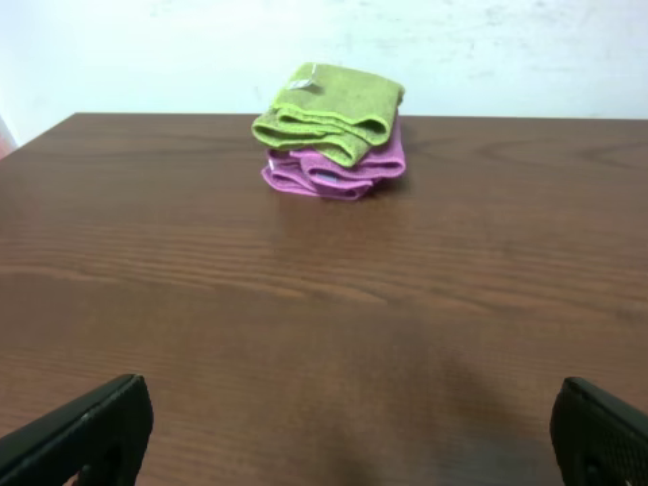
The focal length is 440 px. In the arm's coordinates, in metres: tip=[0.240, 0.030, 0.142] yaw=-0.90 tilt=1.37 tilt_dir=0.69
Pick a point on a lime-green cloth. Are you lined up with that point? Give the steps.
Lime-green cloth: pixel (334, 115)
Spot straight below the gripper: below the image
Error right in the image ≈ -0.017 m
Error up in the image ≈ 0.323 m
Image right, in the arm's axes = (cos(yaw), sin(yaw)) = (cos(-0.90), sin(-0.90)) = (0.622, -0.783)
Image up, in the arm's axes = (-sin(yaw), cos(yaw)) = (0.783, 0.622)
Move = error right × image right + error up × image up = -0.017 × (0.622, -0.783) + 0.323 × (0.783, 0.622) = (0.242, 0.214) m
Goal = tip + move = (0.240, 0.030) + (0.242, 0.214) = (0.482, 0.244) m
Length of the move = √(0.242² + 0.214²) = 0.323 m
Lined up (within 0.02 m)? 0.323 ≥ 0.02, so no
